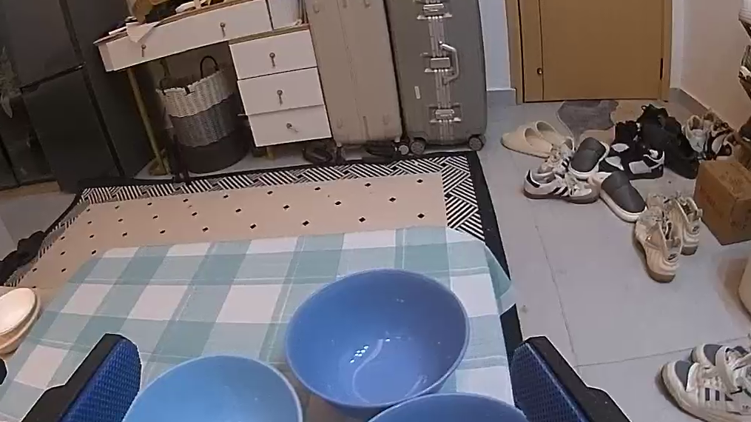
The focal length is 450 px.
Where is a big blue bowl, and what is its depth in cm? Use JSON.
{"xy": [376, 338], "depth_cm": 53.7}
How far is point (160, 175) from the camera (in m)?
2.482
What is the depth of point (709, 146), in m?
1.532
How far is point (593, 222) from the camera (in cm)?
145.1
